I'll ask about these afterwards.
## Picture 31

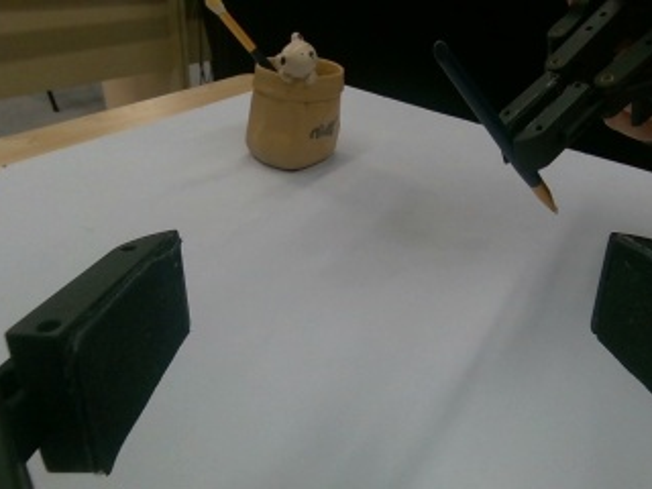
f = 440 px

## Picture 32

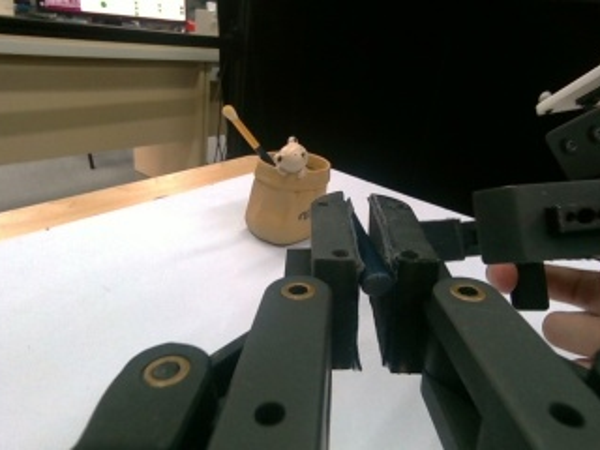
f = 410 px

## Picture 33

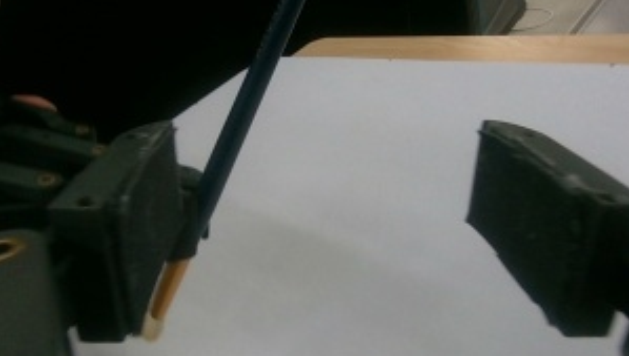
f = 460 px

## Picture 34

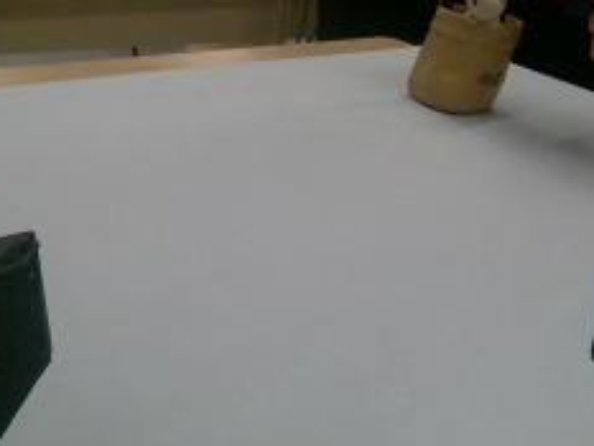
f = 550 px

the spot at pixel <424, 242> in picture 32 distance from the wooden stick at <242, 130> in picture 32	32.5 centimetres
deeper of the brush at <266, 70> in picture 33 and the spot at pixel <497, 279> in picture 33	The spot at pixel <497, 279> in picture 33
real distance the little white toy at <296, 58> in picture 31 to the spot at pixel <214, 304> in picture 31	19.0 centimetres
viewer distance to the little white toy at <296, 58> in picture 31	32.1 centimetres
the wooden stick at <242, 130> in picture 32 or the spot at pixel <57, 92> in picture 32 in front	The wooden stick at <242, 130> in picture 32
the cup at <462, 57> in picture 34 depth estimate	46.7 centimetres
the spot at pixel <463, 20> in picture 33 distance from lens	146.3 centimetres
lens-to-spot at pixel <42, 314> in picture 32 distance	28.4 centimetres
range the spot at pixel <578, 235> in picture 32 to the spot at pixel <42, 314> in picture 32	31.6 centimetres
